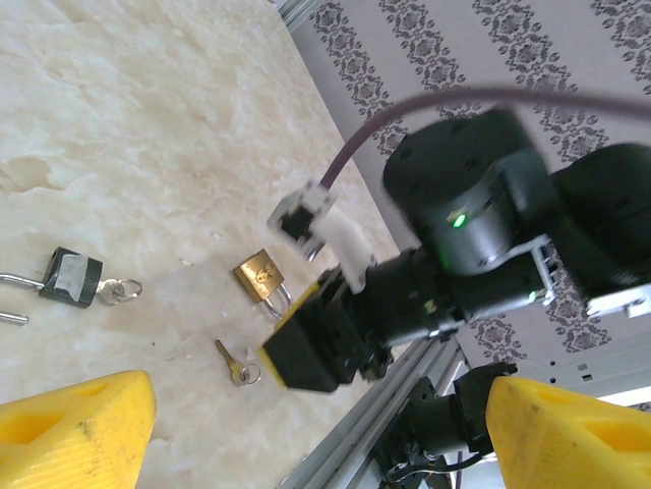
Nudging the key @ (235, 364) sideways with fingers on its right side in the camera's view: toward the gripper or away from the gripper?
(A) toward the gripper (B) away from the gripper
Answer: B
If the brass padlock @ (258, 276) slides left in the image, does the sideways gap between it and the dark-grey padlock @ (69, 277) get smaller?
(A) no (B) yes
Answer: B
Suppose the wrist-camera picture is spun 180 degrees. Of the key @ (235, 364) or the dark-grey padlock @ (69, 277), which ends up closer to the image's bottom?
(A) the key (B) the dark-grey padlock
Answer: B
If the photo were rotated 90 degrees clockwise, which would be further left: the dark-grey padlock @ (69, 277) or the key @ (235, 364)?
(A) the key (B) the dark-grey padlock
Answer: A
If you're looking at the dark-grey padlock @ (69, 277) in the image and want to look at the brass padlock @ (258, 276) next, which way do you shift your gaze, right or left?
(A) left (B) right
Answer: B
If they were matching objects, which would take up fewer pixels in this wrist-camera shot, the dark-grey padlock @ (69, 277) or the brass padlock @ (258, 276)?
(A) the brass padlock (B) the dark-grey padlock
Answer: A
